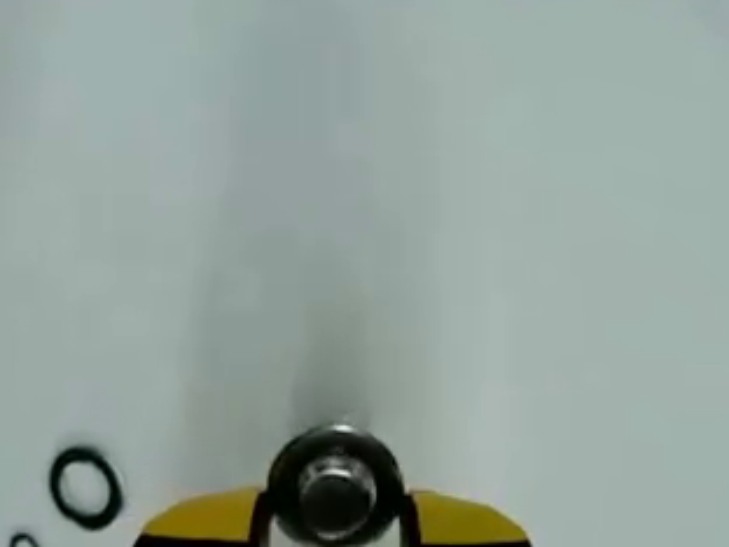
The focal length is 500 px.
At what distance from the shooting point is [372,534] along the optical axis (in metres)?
0.119

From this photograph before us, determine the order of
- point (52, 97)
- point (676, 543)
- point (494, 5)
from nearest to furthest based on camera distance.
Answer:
point (676, 543), point (52, 97), point (494, 5)

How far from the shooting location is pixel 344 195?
19.2 centimetres

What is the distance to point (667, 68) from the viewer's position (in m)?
0.225

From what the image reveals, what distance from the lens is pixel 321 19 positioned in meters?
0.212

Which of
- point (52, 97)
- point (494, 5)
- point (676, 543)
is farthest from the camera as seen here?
point (494, 5)

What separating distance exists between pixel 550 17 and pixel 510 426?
0.202m

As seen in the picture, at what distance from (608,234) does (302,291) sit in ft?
0.434

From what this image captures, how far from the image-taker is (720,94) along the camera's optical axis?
226 millimetres

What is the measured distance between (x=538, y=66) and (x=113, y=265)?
0.211 meters

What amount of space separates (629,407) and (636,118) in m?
0.138

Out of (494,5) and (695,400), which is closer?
(695,400)

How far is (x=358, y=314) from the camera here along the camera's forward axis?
182mm

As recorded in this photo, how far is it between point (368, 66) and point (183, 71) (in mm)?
83

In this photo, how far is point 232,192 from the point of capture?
0.620ft

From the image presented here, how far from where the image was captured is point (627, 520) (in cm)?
17.0

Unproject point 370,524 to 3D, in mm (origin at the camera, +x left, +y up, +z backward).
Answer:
(-3, -66, -120)

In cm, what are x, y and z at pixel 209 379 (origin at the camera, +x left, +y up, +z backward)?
(5.6, -3.9, -17.2)

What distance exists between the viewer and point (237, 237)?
0.607ft

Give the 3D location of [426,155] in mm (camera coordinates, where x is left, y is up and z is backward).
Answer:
(-26, 48, -199)

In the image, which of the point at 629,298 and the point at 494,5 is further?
the point at 494,5

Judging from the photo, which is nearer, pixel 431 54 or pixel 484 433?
pixel 484 433

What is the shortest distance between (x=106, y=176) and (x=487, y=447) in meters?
0.188
